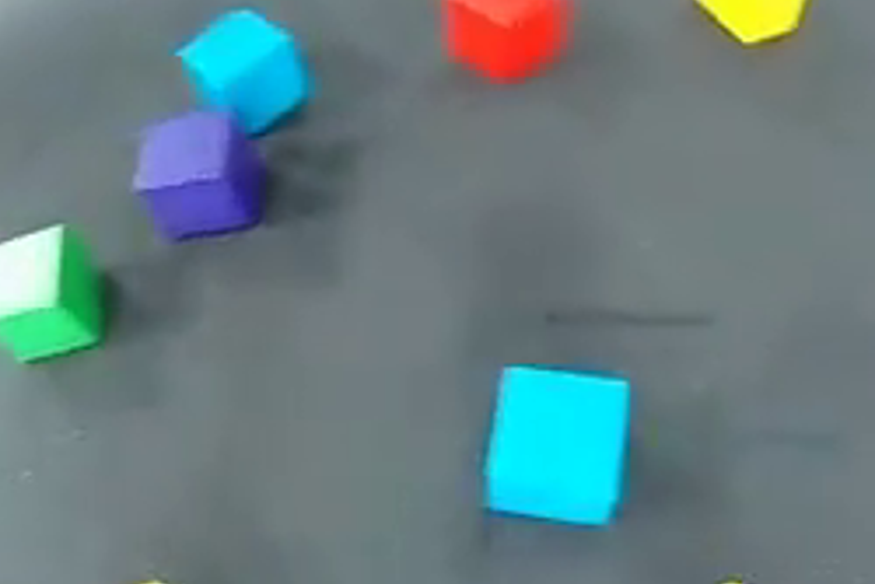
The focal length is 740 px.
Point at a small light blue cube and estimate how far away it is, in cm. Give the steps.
Location: (561, 424)
Edges: (492, 438), (624, 454)
Span in the image = √((624 - 492)² + (454 - 438)²) = 133 px
Physical span ≈ 3.1 cm
Distance = focal length × physical span / span in the image = 740 × 3.1 / 133 = 17.2 cm
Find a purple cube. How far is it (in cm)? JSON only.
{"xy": [204, 180], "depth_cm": 21.2}
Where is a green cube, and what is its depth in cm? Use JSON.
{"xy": [40, 309], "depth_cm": 19.6}
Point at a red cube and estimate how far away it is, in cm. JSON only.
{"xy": [505, 12], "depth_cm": 23.7}
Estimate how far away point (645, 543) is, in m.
0.187
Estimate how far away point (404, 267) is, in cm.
22.7
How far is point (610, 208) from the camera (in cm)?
23.3
